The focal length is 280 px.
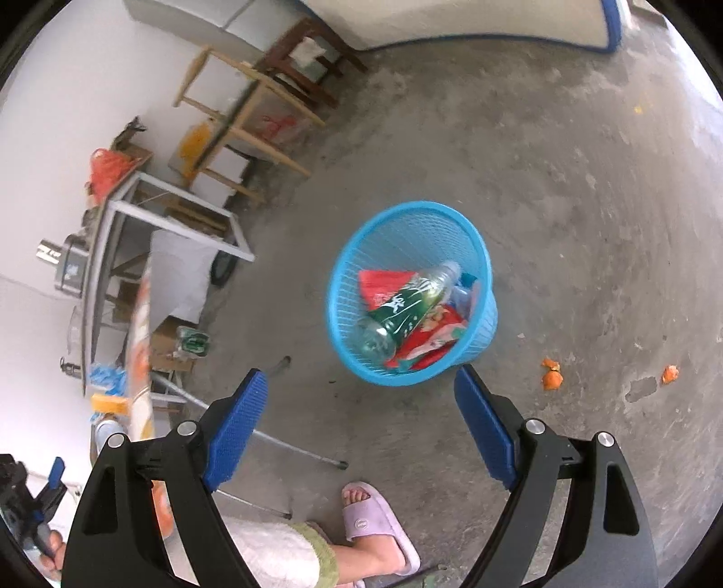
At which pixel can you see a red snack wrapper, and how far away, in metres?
(425,344), 0.376 metres

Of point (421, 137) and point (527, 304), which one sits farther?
point (421, 137)

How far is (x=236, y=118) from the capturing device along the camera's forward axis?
0.767 metres

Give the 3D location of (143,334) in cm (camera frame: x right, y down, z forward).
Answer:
(-31.9, 5.8, 31.3)

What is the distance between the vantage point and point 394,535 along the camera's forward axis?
0.397 m

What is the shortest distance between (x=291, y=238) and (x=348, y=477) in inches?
31.13

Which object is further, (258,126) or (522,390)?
(258,126)

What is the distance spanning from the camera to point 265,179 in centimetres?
136.5

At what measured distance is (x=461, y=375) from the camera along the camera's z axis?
0.101 metres

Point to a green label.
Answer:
(407, 308)

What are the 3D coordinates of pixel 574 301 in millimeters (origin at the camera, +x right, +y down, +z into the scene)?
(342, 10, 349)

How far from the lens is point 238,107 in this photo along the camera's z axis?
2.548 ft

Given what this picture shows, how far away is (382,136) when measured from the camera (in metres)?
0.792

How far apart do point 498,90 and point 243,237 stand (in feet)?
4.098

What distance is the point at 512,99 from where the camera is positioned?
500mm

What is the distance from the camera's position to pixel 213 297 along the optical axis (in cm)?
141.7

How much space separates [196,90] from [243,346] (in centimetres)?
193.6

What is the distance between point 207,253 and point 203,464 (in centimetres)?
167.7

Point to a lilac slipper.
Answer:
[375,521]

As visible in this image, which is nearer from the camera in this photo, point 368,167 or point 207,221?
point 368,167
